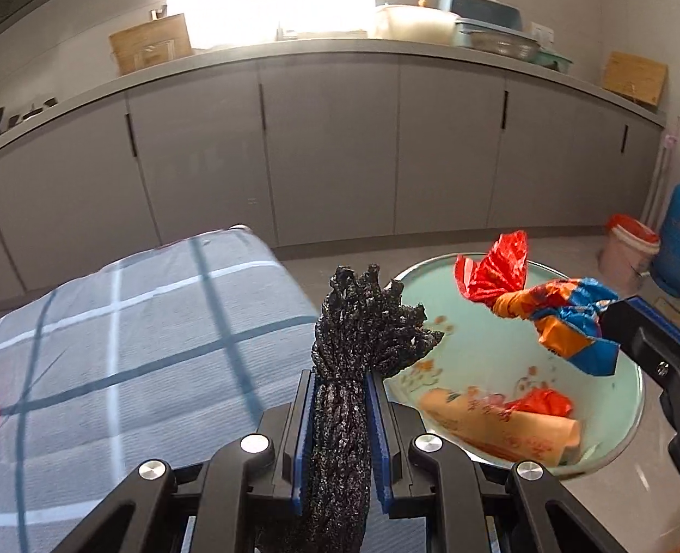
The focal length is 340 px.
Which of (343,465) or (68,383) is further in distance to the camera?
(68,383)

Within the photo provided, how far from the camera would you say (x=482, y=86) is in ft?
3.141

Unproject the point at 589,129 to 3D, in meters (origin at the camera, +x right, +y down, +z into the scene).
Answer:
(1.106, -0.676, 1.082)

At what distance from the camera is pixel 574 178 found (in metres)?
1.223

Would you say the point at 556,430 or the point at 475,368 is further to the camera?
the point at 475,368

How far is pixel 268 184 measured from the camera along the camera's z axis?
1.062 m

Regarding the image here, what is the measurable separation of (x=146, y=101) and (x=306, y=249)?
778 millimetres

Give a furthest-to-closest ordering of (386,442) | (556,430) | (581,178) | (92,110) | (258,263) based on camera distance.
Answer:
(581,178) > (92,110) > (258,263) > (556,430) > (386,442)

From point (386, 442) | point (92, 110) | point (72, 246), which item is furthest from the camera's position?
point (72, 246)

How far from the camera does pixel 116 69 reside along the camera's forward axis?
1.090 meters

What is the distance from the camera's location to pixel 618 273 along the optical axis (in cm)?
106.4

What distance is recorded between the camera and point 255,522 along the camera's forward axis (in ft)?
0.195

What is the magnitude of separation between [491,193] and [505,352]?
1.056 metres

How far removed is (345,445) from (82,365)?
10.42 inches

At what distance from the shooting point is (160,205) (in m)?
1.019

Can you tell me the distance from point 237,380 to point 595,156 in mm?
1704

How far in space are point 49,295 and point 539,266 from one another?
0.561 meters

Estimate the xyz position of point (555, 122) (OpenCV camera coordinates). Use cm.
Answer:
(87.2, -64.2, 105.7)

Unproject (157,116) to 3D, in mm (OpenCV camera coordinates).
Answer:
(-564, -507, 851)

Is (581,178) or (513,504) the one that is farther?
(581,178)

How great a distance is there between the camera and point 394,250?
4.276ft

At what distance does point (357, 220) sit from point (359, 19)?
1002 millimetres

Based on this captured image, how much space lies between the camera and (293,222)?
1155mm
